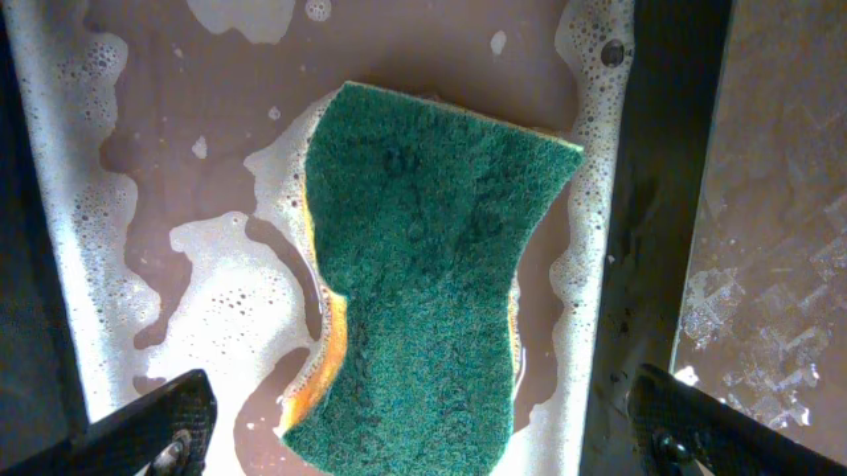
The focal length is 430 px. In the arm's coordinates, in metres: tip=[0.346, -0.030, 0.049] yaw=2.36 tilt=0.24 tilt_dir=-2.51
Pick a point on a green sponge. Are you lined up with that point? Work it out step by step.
Green sponge: at (424, 265)
Going straight down, the gripper lands at: (418, 342)
Error right in the picture ≈ 0.002 m
Error up in the picture ≈ 0.023 m
Picture right, in the arm's axes = (cos(yaw), sin(yaw)) = (cos(2.36), sin(2.36)) = (-0.710, 0.704)
Picture up, in the arm's axes = (-sin(yaw), cos(yaw)) = (-0.704, -0.710)
Move = error right · picture right + error up · picture up = 0.002 · (-0.710, 0.704) + 0.023 · (-0.704, -0.710) = (-0.018, -0.015) m
New position = tip + move = (0.346, -0.030) + (-0.018, -0.015) = (0.328, -0.045) m
Distance to move = √((-0.018)² + (-0.015)²) = 0.023 m
Lined up (within 0.02 m)? 0.023 ≥ 0.02, so no
